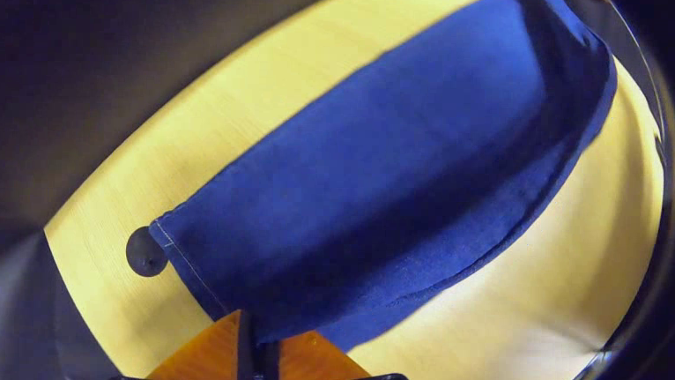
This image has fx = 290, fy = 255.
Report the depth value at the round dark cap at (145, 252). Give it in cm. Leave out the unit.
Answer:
20.1
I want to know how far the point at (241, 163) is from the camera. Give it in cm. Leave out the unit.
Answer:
21.9
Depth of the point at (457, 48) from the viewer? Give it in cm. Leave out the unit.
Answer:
24.7
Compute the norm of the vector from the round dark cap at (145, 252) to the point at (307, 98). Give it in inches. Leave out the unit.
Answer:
8.5
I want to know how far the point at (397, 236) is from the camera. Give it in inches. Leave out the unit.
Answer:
8.0
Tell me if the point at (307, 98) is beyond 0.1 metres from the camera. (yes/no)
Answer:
Yes
